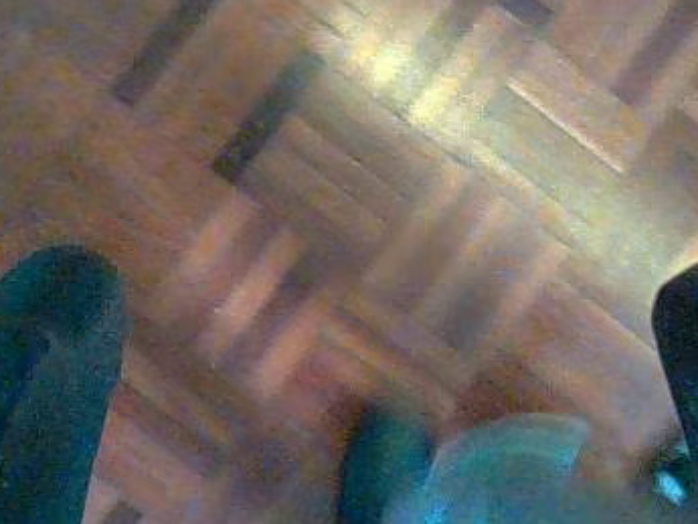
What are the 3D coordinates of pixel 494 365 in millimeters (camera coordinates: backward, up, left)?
(-621, -79, -111)

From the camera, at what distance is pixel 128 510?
606 millimetres

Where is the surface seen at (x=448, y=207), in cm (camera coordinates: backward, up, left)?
(-62.0, 4.1, -7.5)

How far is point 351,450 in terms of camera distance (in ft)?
2.001

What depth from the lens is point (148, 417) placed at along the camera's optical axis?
60.9cm

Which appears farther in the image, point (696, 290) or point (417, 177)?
point (417, 177)

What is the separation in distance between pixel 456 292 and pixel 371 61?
18.8 cm

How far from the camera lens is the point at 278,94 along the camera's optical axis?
617 mm

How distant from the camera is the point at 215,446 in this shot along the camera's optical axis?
60.9cm

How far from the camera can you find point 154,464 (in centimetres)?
60.8

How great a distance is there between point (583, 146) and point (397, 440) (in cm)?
26.6

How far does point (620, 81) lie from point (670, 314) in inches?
22.84

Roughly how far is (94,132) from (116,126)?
1.7 centimetres

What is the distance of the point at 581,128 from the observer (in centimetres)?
62.9

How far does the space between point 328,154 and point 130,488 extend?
0.292m

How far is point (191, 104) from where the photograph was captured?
613 mm

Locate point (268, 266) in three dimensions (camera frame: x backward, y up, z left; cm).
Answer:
(-61.4, -0.3, 6.1)

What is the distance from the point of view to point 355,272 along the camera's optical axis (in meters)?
0.617

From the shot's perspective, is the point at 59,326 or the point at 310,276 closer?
the point at 59,326

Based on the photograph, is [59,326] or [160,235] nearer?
[59,326]

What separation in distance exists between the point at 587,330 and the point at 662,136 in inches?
6.41
